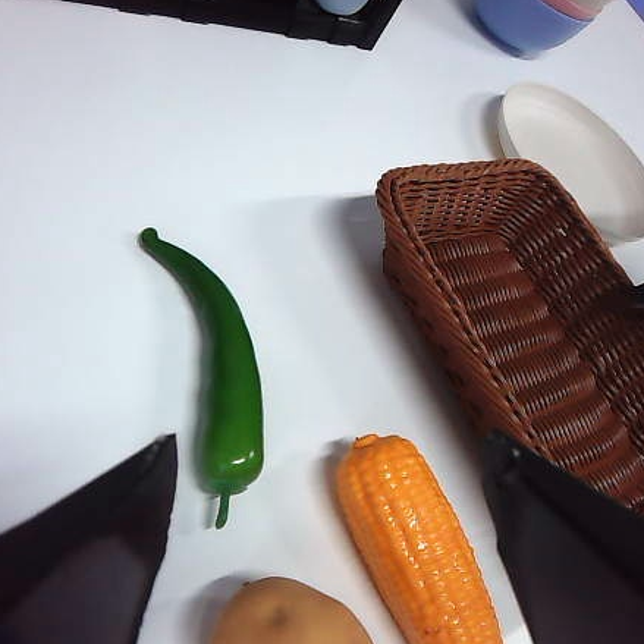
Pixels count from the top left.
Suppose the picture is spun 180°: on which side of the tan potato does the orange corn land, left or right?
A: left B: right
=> A
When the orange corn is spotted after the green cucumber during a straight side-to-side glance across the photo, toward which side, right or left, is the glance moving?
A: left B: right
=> B
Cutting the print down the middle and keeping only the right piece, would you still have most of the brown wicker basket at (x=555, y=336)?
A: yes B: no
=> A
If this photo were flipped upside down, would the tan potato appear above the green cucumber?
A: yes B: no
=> A
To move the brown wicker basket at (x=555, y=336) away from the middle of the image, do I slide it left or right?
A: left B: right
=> B
